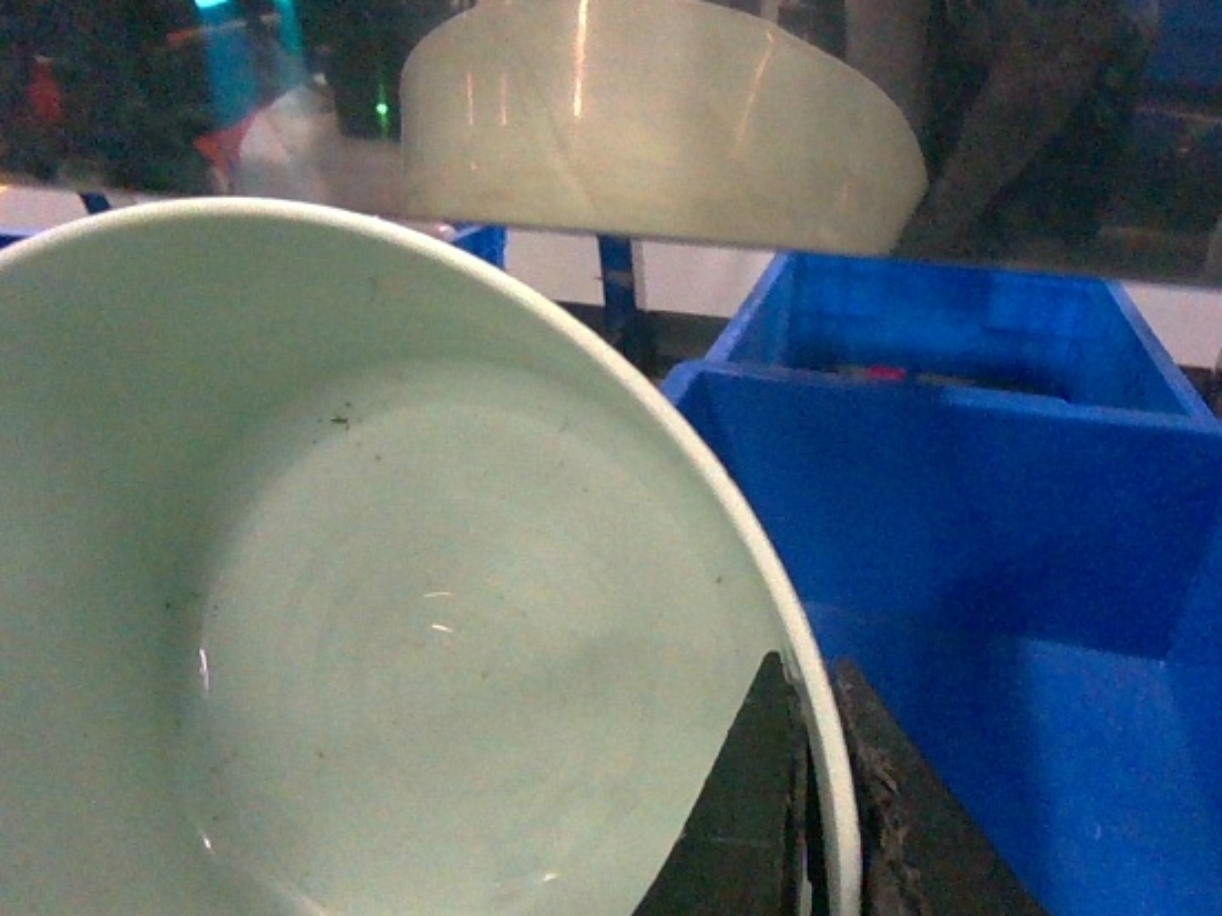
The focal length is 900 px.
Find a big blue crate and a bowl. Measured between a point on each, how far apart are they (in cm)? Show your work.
Big blue crate: pixel (1056, 338), depth ≈ 92.1 cm
Bowl: pixel (391, 611), depth ≈ 12.3 cm
Gap across the image ≈ 42.2 cm
Depth gap = 92.1 - 12.3 = 79.8 cm
Distance = √(gap across the image² + depth gap²) = √(42.2² + 79.8²) = 90.3 cm
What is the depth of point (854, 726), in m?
0.082
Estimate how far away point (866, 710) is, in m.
0.084
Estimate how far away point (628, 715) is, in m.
0.117
